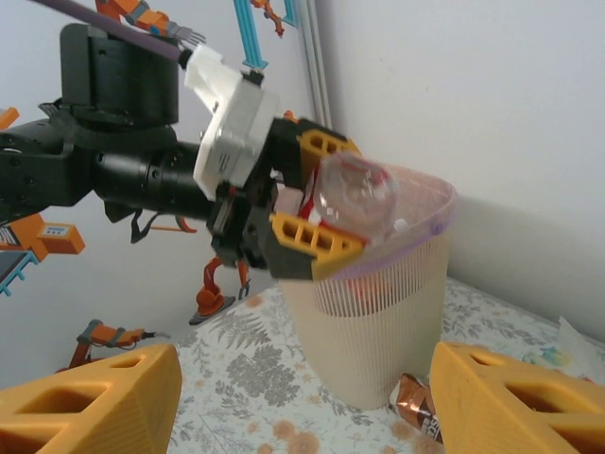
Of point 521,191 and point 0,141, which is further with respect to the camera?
point 521,191

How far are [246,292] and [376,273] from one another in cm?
57.8

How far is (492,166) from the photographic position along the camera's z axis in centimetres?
66.8

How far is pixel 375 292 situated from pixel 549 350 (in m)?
0.295

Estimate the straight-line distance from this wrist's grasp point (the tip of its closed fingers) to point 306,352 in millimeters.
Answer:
565

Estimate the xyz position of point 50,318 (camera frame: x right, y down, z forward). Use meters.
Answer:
(-0.476, 0.173, 0.694)

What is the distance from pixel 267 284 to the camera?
979 millimetres

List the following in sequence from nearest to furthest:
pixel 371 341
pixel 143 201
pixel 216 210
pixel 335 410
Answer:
pixel 216 210
pixel 143 201
pixel 371 341
pixel 335 410

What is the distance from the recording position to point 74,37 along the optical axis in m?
0.227

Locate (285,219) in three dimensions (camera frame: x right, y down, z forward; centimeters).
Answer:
(-1.1, -0.4, 23.1)

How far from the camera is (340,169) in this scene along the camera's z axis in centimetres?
24.1

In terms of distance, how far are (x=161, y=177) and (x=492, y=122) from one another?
589 millimetres

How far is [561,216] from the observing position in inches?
23.67

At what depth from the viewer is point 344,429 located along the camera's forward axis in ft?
1.775

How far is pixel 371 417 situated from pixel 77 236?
0.598m

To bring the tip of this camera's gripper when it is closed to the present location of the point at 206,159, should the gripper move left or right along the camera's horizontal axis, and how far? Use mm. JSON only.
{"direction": "left", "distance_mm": 53}

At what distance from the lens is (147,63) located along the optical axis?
9.27 inches

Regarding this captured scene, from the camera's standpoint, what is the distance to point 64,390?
71 mm

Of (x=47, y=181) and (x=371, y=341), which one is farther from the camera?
(x=371, y=341)

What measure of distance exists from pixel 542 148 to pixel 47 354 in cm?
95.3

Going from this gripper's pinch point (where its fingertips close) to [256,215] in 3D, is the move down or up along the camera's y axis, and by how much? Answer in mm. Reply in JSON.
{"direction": "up", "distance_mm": 41}

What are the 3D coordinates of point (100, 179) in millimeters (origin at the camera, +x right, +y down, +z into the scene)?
(-143, -33, 261)

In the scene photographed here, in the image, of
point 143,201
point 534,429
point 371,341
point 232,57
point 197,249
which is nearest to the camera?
point 534,429

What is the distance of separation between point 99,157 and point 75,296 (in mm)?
572

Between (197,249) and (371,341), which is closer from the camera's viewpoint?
(371,341)

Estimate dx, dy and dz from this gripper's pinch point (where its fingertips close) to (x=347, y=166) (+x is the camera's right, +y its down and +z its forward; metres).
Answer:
(0.028, -0.073, 0.148)

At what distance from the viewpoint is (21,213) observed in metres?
0.262
